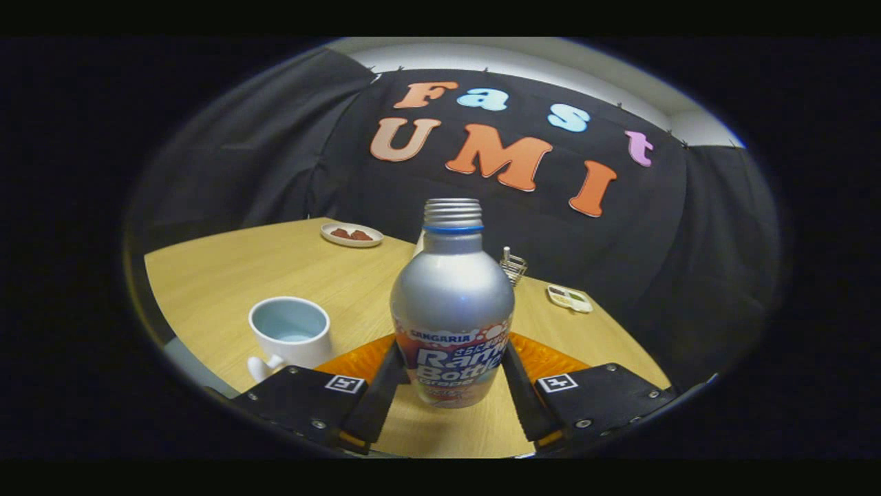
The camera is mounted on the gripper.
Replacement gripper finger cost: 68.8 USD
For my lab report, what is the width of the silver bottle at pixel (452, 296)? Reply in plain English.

The silver bottle at pixel (452, 296): about 6 centimeters.

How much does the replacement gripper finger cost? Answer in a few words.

68.8 USD

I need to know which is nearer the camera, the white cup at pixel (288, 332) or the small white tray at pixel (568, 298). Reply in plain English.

The closer one is the white cup.

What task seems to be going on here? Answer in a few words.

Gripping a bottle

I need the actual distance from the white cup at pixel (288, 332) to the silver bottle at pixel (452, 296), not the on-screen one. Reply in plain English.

My estimate is 20 centimeters.

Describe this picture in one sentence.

A gripper reaches around a metallic drink container on a wooden table, with a mug and small dishes nearby and colourful letters on a black curtain behind.

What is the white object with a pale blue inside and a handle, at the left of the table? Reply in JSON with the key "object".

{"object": "mug"}

